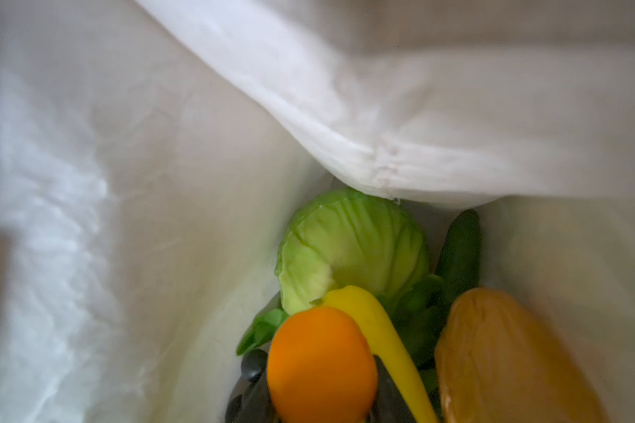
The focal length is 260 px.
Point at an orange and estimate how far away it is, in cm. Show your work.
Pixel: (324, 334)
Edge pixels: (270, 391), (370, 350)
Size in pixels = √((370 − 270)² + (391 − 350)²) = 108 px
Physical size ≈ 2.8 cm
Depth = focal length × physical size / size in pixels = 260 × 2.8 / 108 = 6.7 cm
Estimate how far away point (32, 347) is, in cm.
6.1
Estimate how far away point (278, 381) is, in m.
0.065
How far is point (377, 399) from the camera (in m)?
0.072
